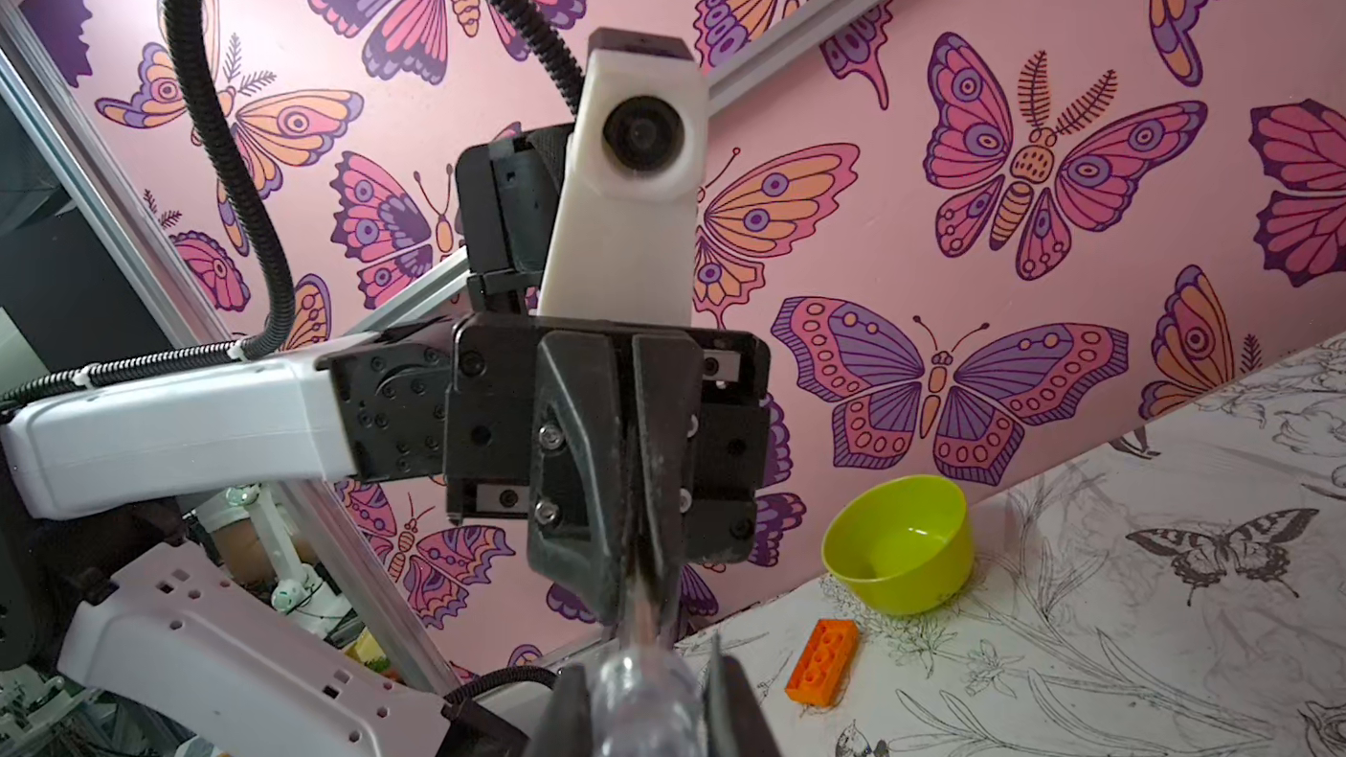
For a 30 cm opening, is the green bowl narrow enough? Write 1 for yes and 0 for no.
1
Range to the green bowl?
The green bowl sits about 51.5 cm away.
